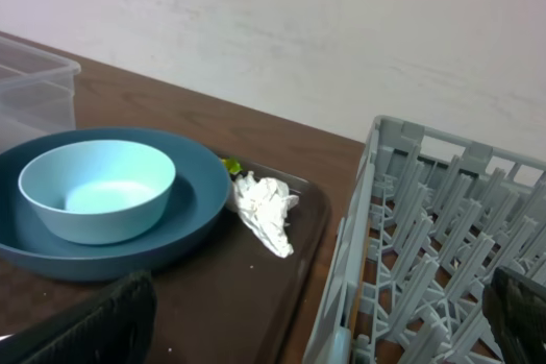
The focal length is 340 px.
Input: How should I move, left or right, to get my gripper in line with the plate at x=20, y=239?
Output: With the gripper as reference, the plate sits to the left.
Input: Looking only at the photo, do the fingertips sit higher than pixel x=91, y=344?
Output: Yes.
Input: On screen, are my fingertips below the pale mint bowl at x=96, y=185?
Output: Yes.
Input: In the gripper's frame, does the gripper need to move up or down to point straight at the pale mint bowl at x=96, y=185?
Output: In the tool frame, pointing straight at the pale mint bowl at x=96, y=185 requires the gripper to move down.
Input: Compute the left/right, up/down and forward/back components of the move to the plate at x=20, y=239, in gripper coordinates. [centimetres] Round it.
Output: In the end effector's own frame, reaching the plate at x=20, y=239 takes a move of 24 centimetres to the left, 9 centimetres down and 15 centimetres forward.
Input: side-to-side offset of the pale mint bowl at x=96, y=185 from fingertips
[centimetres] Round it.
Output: Centering the tool tip on the pale mint bowl calls for a sideways translation of 22 centimetres to the left.
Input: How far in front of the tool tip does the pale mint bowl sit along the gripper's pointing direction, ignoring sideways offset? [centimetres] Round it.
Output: The forward offset of the pale mint bowl from the gripper's fingertips along the approach axis is 23 centimetres.
